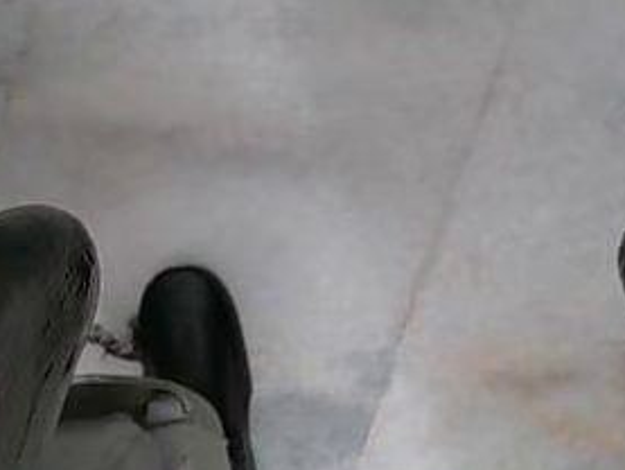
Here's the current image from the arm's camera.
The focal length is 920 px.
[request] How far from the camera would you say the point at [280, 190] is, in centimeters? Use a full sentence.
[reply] The point at [280, 190] has a depth from the camera of 63.8 cm.
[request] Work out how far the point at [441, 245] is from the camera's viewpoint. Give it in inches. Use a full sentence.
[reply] The point at [441, 245] is at a depth of 25.5 in.
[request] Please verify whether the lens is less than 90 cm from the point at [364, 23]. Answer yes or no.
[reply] Yes.
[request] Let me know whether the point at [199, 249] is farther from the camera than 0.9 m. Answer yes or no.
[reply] No.
